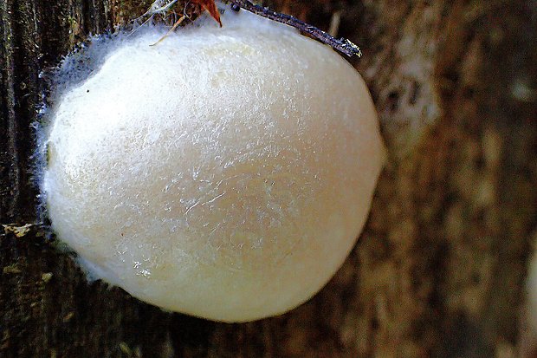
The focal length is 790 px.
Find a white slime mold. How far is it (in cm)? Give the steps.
Pixel: (216, 167)
Edge pixels: (42, 188), (382, 146)
Size in pixels = √((382 − 42)² + (188 − 146)²) = 343 px
Actual size ≈ 4.8 cm
Distance = focal length × actual size ÷ size in pixels = 790 × 4.8 ÷ 343 = 11.1 cm
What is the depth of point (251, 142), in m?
0.11
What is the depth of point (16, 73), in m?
0.11
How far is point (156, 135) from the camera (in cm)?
10.7
